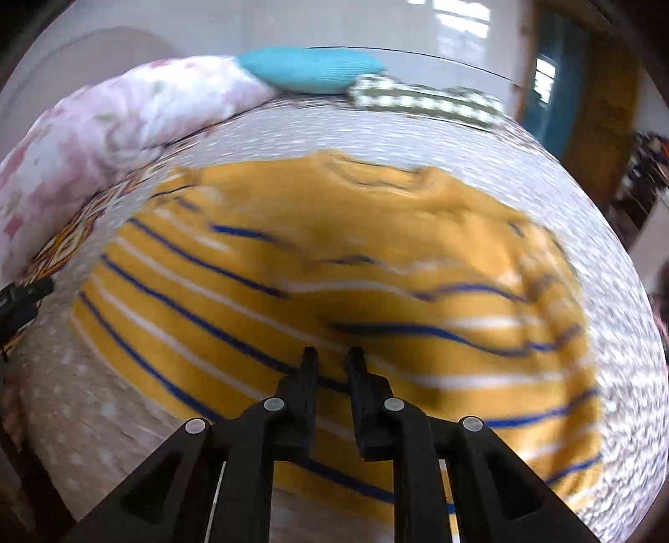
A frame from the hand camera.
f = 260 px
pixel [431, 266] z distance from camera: 0.157 metres.
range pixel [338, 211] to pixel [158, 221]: 0.171 metres.
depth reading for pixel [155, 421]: 0.117 metres.
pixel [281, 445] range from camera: 0.064 metres.
